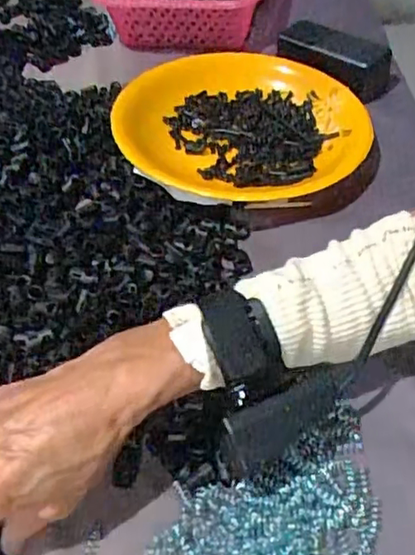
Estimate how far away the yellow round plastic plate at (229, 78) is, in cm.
56.2
